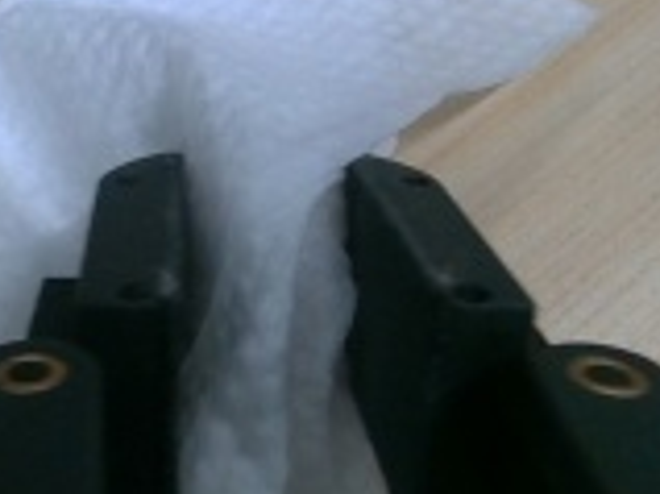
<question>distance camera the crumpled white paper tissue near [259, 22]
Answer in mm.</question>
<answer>107 millimeters</answer>
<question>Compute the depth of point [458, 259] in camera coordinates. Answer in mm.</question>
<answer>80 millimeters</answer>
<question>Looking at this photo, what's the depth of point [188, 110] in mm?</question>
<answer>98 millimeters</answer>
